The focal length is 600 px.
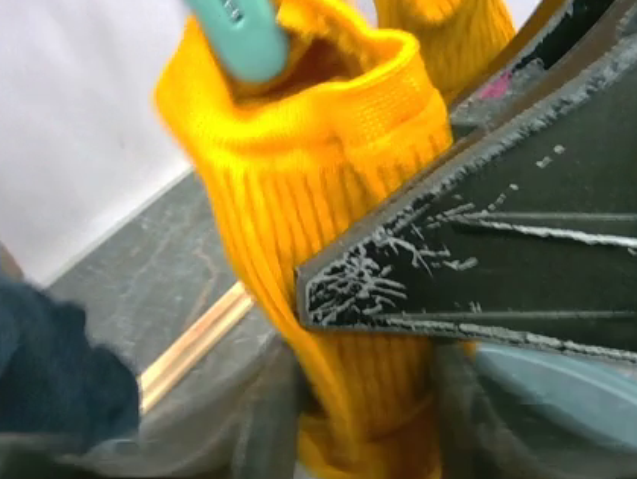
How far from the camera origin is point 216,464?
6.7cm

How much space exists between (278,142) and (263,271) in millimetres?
26

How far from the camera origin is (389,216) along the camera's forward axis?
107mm

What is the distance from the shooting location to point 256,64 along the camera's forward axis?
112 mm

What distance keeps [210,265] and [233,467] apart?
2.065ft

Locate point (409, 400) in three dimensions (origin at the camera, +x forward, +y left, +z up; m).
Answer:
(0.136, -0.021, -0.037)

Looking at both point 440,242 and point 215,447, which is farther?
point 440,242

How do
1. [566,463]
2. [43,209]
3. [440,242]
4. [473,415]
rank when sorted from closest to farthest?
[566,463], [473,415], [440,242], [43,209]

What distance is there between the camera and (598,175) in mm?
103

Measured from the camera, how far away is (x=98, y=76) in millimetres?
655

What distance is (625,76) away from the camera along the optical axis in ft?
0.311

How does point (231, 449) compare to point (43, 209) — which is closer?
point (231, 449)

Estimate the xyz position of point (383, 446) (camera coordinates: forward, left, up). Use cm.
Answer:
(13.8, -1.5, -4.9)

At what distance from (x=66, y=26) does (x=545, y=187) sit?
0.607 m

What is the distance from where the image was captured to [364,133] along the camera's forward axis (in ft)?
0.362

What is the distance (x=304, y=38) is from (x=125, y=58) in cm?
61.8

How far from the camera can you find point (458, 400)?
0.095m

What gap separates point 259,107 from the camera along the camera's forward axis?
11.8 cm

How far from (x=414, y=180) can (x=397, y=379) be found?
48mm

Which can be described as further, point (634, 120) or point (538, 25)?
point (538, 25)

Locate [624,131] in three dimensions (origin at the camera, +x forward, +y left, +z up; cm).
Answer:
(9.9, -5.3, 1.9)

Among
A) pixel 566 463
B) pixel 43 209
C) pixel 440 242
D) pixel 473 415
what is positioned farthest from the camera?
pixel 43 209

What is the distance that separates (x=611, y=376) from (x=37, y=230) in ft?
1.974
